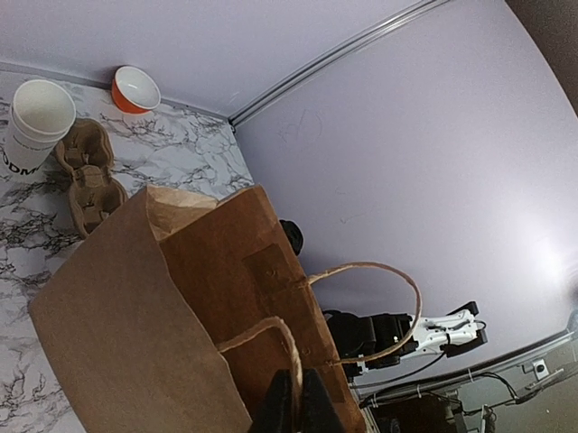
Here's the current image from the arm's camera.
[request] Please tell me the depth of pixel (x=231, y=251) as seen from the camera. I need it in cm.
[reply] It's roughly 24.7 cm from the lens.
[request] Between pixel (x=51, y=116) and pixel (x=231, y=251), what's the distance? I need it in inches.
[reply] I'd say 11.9 in.
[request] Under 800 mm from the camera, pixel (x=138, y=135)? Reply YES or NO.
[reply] YES
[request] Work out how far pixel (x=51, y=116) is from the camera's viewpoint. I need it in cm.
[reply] The depth is 28.5 cm.
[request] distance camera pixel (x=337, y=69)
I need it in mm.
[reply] I'd estimate 827 mm.
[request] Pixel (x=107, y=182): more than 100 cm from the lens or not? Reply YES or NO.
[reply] NO
